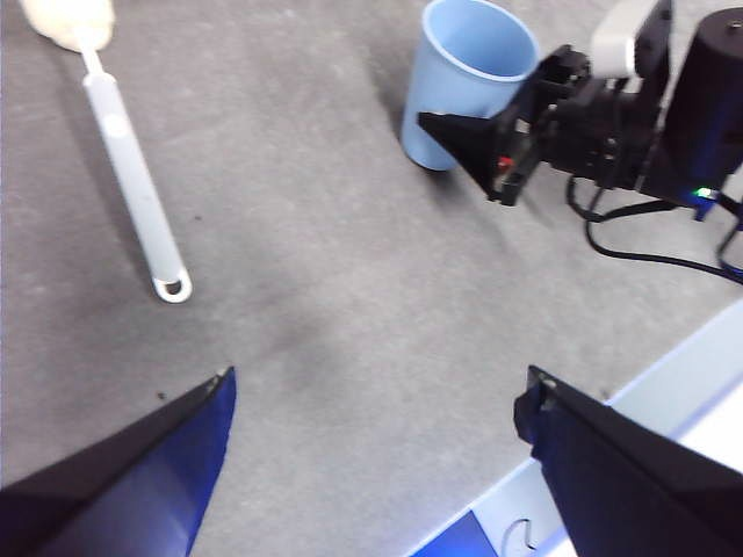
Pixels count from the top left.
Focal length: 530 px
| the cup brush at [128, 186] camera depth | 336 mm |
| the cup brush at [128, 186] side relative to gripper (left/right) | left |
